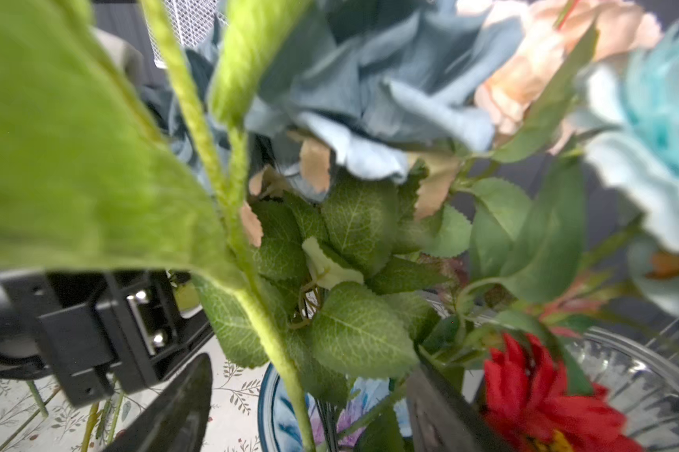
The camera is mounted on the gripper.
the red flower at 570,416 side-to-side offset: Right by 9 centimeters
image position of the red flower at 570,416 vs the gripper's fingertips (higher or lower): Lower
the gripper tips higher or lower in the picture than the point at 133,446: Higher
